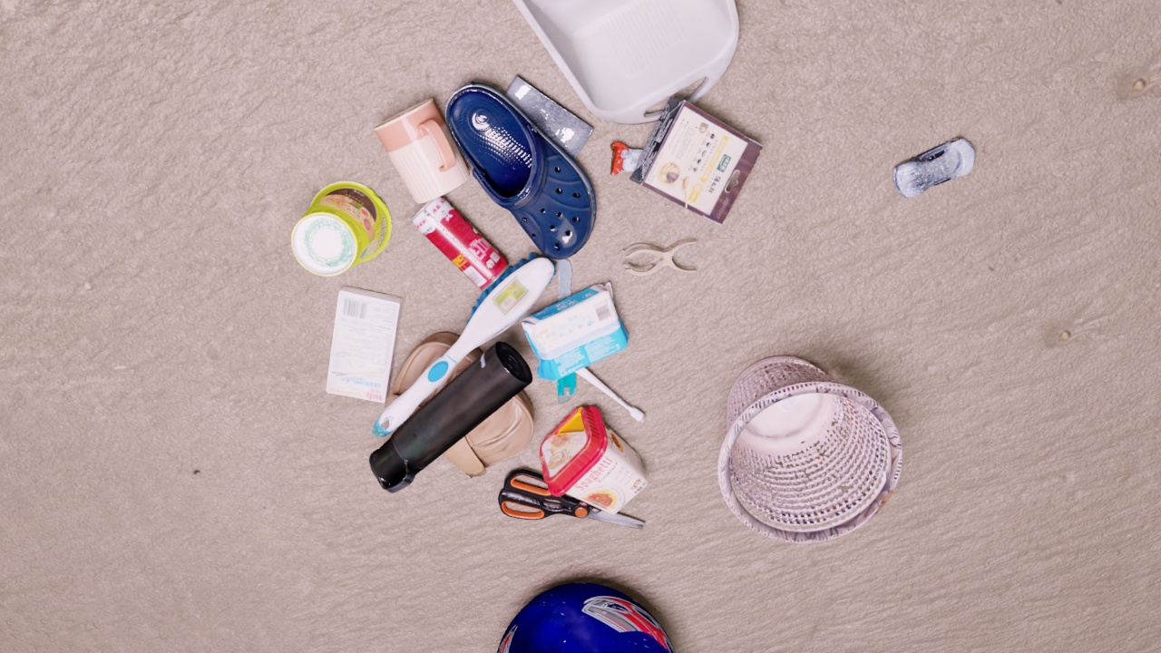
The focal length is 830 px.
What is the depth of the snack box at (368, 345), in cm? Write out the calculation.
Opposite edges: (371, 291), (355, 398)
Physical size parallel to the image plane: about 15.2 cm
Size in pixels = sqrt((371 - 355)^2 + (398 - 291)^2) = 108 px
Distance = focal length * physical size / size in pixels = 830 * 15.2 / 108 = 116.8 cm
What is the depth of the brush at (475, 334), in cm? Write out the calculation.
Opposite edges: (374, 435), (549, 260)
Physical size parallel to the image plane: about 32.0 cm
Size in pixels = sqrt((549 - 374)^2 + (435 - 260)^2) = 247 px
Distance = focal length * physical size / size in pixels = 830 * 32.0 / 247 = 107.5 cm
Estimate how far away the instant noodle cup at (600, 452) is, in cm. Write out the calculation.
Opposite edges: (553, 429), (622, 508)
Physical size parallel to the image plane: about 15.1 cm
Size in pixels = sqrt((622 - 553)^2 + (508 - 429)^2) = 105 px
Distance = focal length * physical size / size in pixels = 830 * 15.1 / 105 = 119.4 cm
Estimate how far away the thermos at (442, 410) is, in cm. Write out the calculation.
Opposite edges: (375, 477), (521, 356)
Physical size parallel to the image plane: about 24.3 cm
Size in pixels = sqrt((521 - 375)^2 + (477 - 356)^2) = 190 px
Distance = focal length * physical size / size in pixels = 830 * 24.3 / 190 = 106.2 cm
